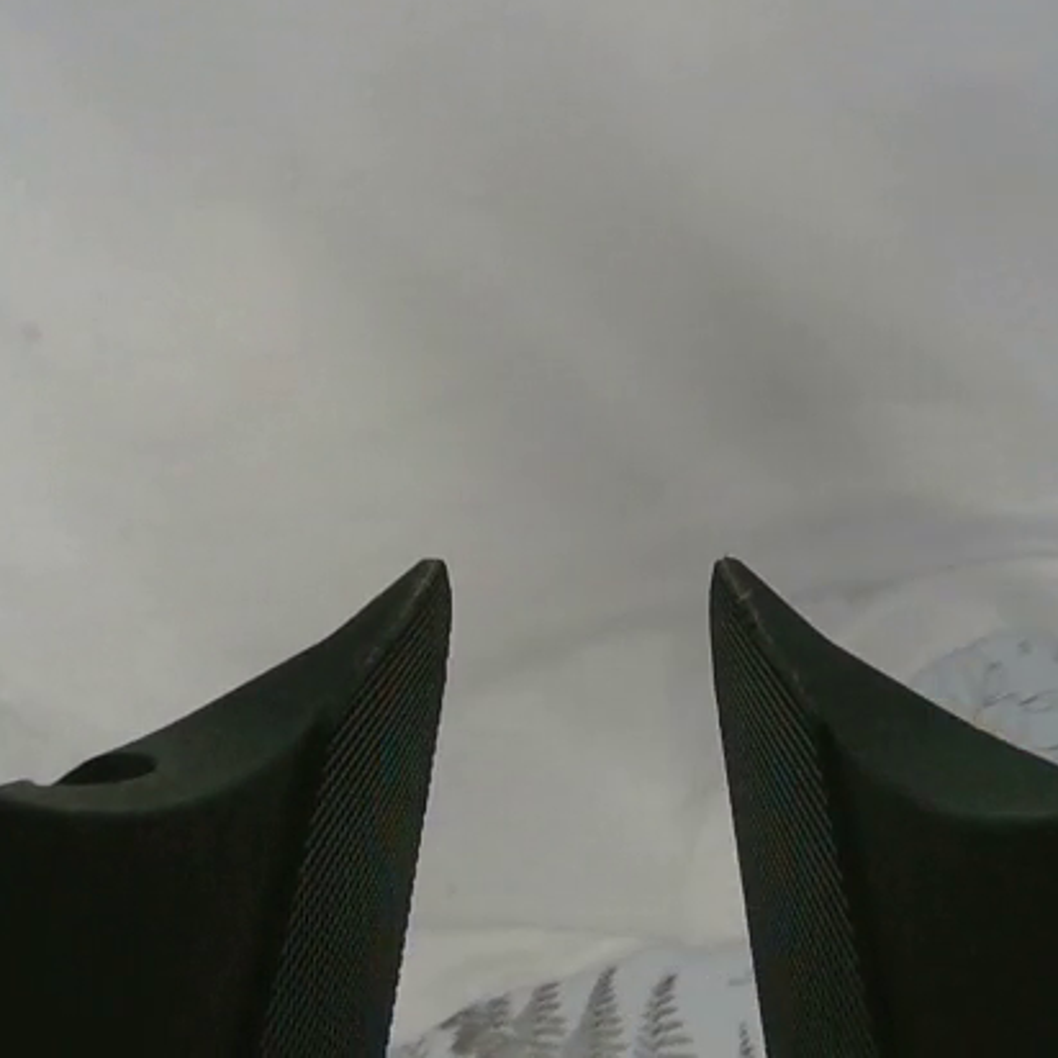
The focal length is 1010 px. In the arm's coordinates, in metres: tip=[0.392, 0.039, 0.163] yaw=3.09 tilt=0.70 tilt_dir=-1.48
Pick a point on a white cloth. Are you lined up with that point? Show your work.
White cloth: at (281, 211)
Where the gripper would land if lowered vertically: (642, 427)
Offset right in the picture ≈ -0.105 m
Offset up in the picture ≈ 0.062 m
Picture right, in the arm's axes = (cos(yaw), sin(yaw)) = (cos(3.09), sin(3.09)) = (-0.999, 0.052)
Picture up, in the arm's axes = (-sin(yaw), cos(yaw)) = (-0.052, -0.999)
Move = offset right × picture right + offset up × picture up = -0.105 × (-0.999, 0.052) + 0.062 × (-0.052, -0.999) = (0.102, -0.067) m
New position = tip + move = (0.392, 0.039) + (0.102, -0.067) = (0.494, -0.028) m
Distance to move = √(0.102² + (-0.067)²) = 0.122 m
Lined up (within 0.02 m)? 0.122 ≥ 0.02, so no
